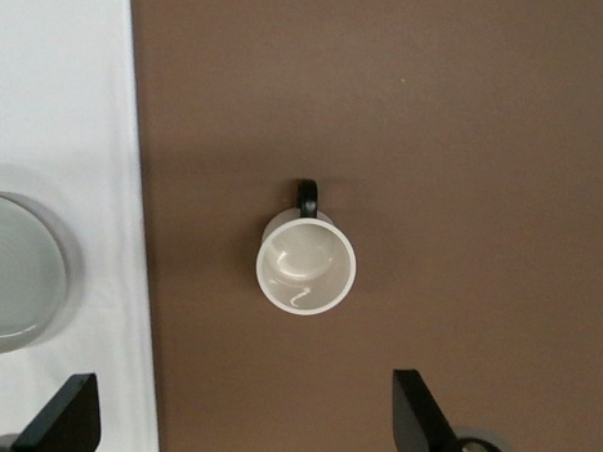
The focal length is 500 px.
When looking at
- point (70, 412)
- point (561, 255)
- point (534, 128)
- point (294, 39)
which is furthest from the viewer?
point (561, 255)

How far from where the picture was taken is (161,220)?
54.7 centimetres

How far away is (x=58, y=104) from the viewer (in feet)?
1.68

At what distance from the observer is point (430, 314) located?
1.927 feet

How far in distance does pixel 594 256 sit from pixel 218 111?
0.45 metres

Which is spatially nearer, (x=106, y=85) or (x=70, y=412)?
(x=70, y=412)

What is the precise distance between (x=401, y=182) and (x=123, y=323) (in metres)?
0.35

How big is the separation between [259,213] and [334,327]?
16.0cm

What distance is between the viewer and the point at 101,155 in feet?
1.73

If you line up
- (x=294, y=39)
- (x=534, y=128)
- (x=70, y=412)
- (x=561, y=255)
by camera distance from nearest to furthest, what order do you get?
(x=70, y=412) → (x=294, y=39) → (x=534, y=128) → (x=561, y=255)

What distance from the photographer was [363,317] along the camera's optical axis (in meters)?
0.58

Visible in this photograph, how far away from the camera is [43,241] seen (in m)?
0.54

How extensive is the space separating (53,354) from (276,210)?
0.31 metres

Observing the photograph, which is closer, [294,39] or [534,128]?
[294,39]

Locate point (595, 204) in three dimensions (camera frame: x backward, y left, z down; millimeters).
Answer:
(-567, -328, -25)

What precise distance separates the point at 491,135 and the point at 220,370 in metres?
0.41

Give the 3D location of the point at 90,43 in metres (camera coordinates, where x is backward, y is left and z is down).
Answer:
(-0.500, 0.220, -0.191)

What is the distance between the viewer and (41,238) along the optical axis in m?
0.54

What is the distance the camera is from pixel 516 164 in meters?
0.55

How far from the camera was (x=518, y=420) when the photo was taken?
624 millimetres

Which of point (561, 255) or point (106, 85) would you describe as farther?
point (561, 255)

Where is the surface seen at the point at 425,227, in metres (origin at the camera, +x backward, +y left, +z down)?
(-0.563, -0.138, 0.001)

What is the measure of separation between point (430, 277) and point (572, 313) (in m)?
0.17
